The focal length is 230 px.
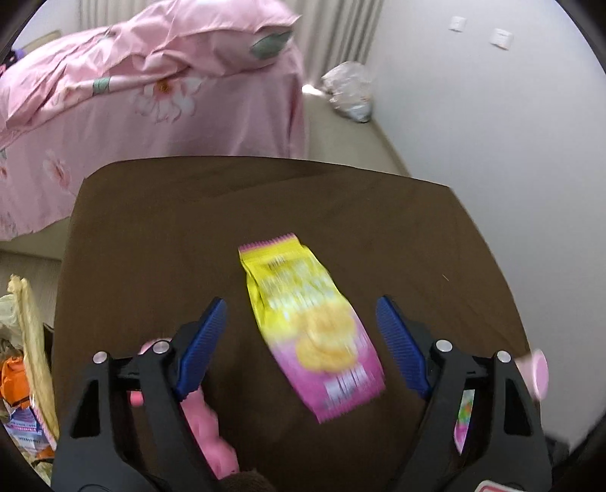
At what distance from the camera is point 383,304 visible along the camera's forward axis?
0.106 meters

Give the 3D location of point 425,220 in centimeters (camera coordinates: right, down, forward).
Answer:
(16.0, -2.7, 26.7)

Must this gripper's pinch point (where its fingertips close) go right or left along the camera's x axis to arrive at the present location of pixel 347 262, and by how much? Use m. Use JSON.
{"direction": "right", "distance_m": 0.041}

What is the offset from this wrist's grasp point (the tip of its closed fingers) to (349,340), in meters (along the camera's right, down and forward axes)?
(0.032, 0.029, 0.008)

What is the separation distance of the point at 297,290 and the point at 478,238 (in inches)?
12.74

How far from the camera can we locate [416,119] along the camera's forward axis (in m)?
1.022

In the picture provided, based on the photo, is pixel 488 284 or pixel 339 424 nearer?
pixel 339 424

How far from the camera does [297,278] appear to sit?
5.96 inches

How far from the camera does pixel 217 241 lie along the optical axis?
0.176m

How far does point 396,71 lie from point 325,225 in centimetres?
151.7

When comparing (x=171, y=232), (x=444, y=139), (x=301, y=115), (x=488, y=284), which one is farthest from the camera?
(x=444, y=139)

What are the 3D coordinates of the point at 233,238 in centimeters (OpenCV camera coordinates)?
(-5.3, -0.2, 18.1)

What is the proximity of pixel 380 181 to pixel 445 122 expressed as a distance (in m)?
0.892

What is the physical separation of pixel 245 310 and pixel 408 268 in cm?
15.8

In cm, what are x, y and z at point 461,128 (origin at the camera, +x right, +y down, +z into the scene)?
(67.6, -47.5, 71.8)

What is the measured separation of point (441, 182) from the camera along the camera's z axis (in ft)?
2.932

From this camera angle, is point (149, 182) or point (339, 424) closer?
point (339, 424)

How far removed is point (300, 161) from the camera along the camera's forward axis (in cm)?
26.4

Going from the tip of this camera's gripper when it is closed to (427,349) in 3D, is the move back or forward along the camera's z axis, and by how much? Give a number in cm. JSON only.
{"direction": "back", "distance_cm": 6.1}

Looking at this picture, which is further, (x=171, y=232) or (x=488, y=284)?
(x=488, y=284)

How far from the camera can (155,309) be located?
5.18 inches

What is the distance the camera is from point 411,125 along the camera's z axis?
1.066 m

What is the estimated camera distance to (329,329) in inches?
5.51

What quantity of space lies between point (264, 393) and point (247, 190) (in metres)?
0.175

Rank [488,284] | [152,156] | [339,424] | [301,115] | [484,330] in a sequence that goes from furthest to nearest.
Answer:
[301,115] → [152,156] → [488,284] → [484,330] → [339,424]

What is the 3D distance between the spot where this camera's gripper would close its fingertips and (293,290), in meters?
0.019

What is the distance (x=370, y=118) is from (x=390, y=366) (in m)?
1.753
